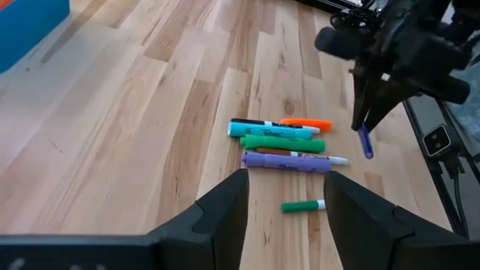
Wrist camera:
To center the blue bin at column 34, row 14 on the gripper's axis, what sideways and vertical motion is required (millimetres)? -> left: 301 millimeters and up: 87 millimeters
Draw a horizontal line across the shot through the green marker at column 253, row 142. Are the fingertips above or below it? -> below
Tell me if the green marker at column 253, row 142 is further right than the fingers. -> no
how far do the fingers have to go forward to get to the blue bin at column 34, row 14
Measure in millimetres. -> 267 millimeters
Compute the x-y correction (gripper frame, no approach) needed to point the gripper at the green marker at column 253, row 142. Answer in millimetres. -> left: 29 millimeters and down: 70 millimeters
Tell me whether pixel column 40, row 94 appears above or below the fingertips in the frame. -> above
